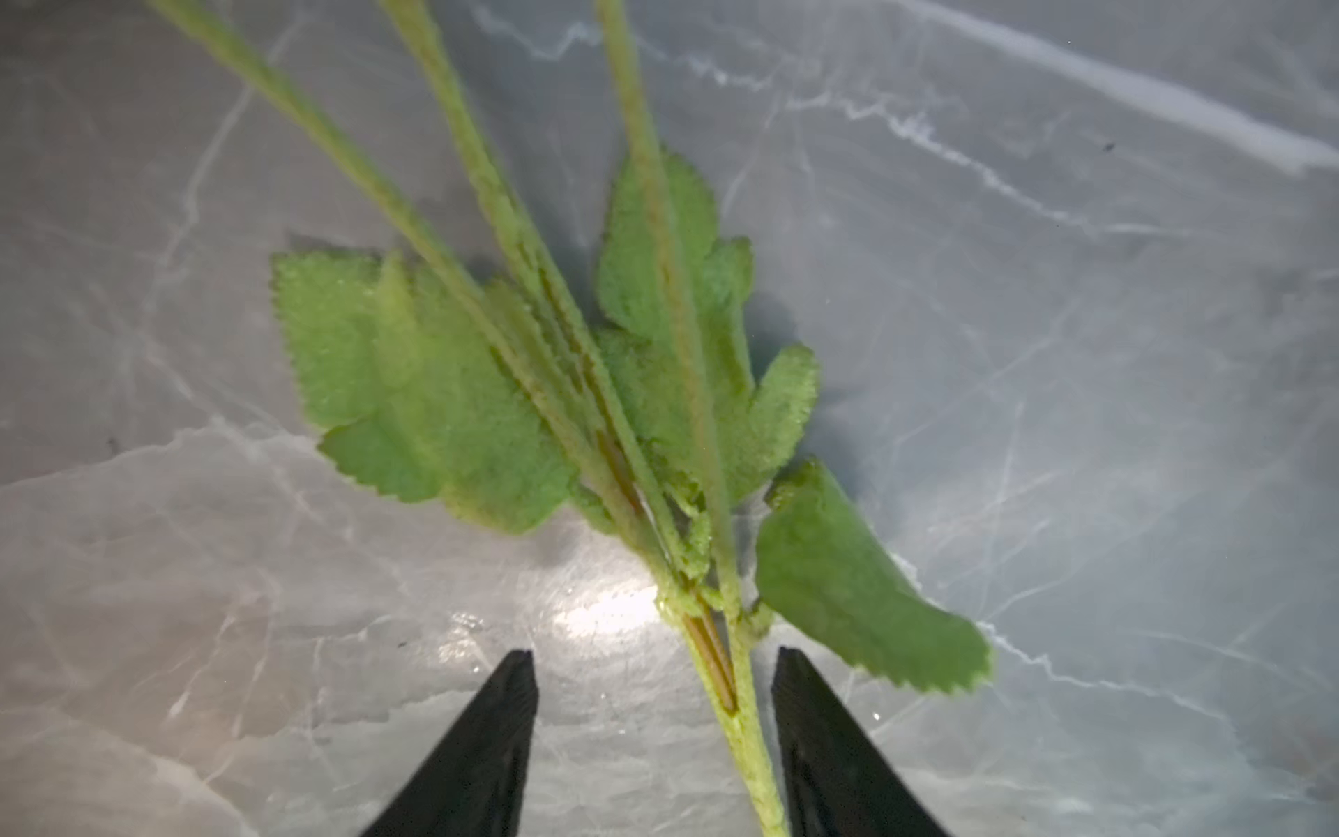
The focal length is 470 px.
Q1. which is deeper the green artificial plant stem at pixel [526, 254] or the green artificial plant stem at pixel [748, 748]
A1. The green artificial plant stem at pixel [748, 748]

